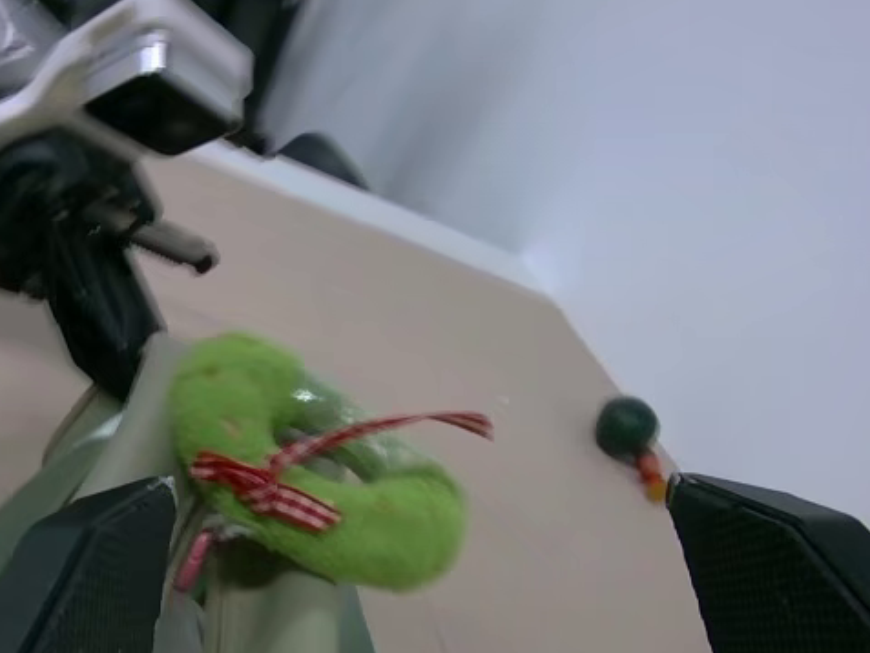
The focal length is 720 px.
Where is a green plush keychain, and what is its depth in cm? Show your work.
Position in the image: (389, 529)
Edge pixels: (171, 415), (464, 517)
Size in the image = √((464 - 171)² + (517 - 415)²) = 310 px
Actual size ≈ 7.8 cm
Distance from the camera = focal length · actual size / size in the image = 720 · 7.8 / 310 = 18.1 cm
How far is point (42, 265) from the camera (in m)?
0.252
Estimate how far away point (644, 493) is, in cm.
64.4
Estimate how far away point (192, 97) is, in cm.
22.1
